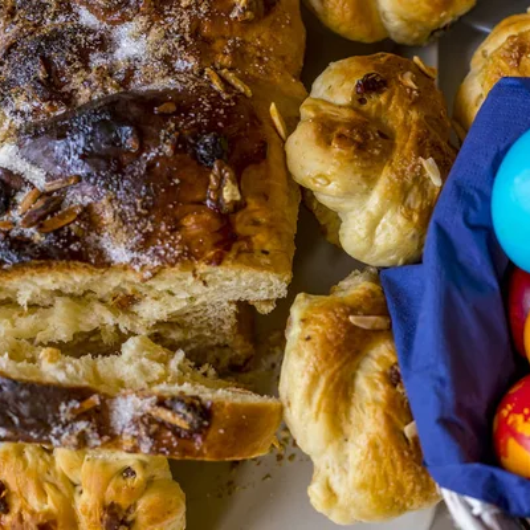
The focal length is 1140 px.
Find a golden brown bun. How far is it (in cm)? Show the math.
Location: (351, 406)
Edge pixels: (333, 289), (378, 520)
Size in the image = √((378 − 333)² + (520 − 289)²) = 235 px
Real size ≈ 8.4 cm
Depth = focal length × real size ÷ size in the image = 1140 × 8.4 ÷ 235 = 40.7 cm
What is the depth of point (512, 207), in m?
0.37
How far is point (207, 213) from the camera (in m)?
0.41
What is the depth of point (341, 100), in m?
0.43
